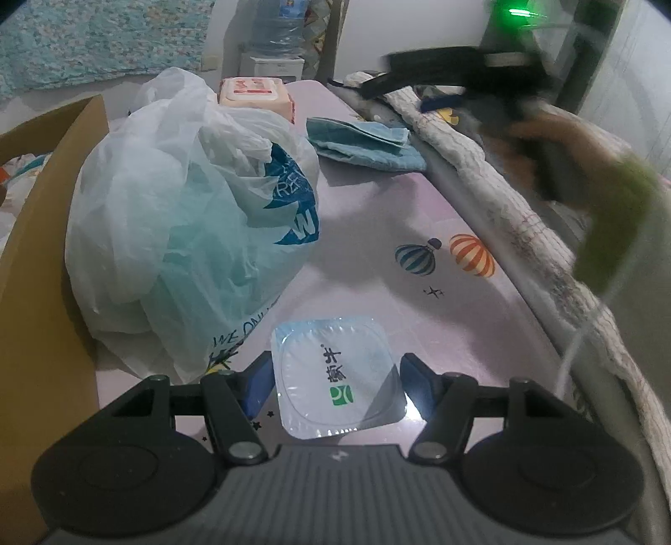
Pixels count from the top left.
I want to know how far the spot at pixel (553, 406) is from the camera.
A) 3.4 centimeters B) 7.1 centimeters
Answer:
B) 7.1 centimeters
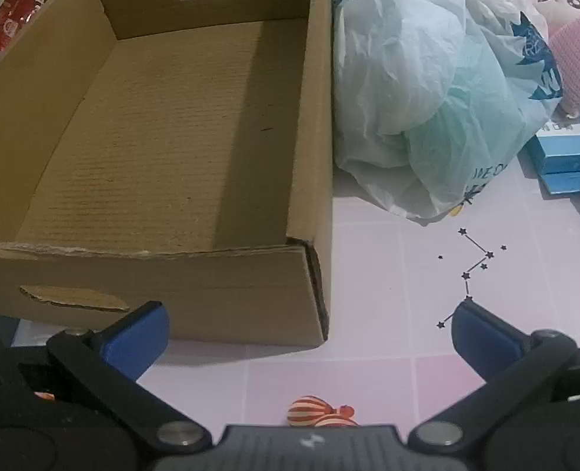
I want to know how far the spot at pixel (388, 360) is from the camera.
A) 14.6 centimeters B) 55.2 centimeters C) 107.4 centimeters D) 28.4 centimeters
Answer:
D) 28.4 centimeters
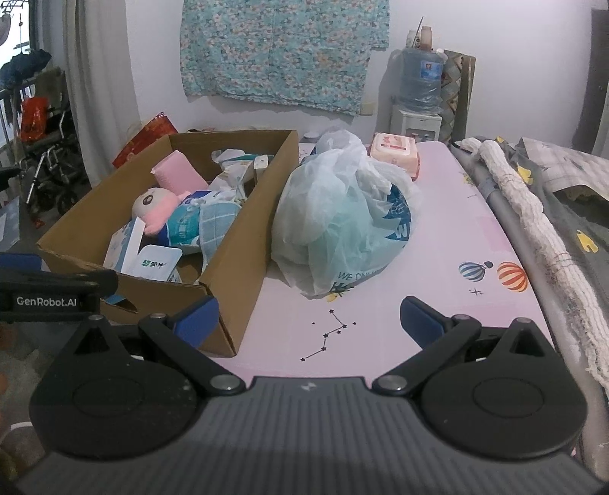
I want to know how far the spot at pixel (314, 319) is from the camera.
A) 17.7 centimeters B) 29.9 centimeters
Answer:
B) 29.9 centimeters
